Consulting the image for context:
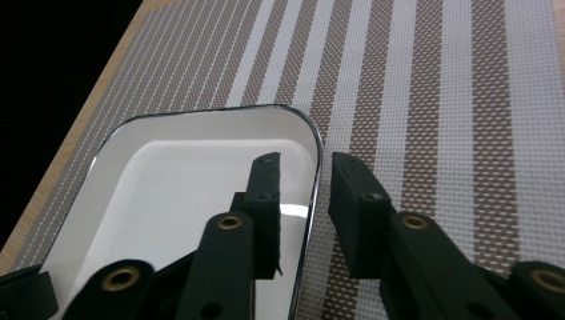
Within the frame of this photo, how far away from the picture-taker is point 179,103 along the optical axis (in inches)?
7.63

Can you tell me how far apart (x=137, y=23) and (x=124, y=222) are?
21.0cm

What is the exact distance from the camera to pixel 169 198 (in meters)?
0.164

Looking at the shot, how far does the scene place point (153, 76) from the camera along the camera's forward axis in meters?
0.224

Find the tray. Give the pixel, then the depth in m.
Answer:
[173,194], 0.164 m

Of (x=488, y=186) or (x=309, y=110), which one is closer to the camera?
(x=488, y=186)

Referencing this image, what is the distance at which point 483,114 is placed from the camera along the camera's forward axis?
0.105 metres

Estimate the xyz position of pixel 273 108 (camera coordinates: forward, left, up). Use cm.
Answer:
(13.0, 0.3, 2.3)

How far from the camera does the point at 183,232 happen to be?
14.6cm

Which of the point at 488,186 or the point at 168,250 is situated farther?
the point at 168,250

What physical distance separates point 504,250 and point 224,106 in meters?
0.145

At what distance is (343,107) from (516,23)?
0.243ft

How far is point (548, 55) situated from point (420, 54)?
4.3cm

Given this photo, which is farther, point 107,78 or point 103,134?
point 107,78

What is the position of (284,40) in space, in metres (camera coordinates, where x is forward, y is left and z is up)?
(0.173, -0.002, 0.072)

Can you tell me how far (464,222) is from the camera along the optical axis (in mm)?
94

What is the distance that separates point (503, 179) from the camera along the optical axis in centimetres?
9.4

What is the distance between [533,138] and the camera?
0.312ft
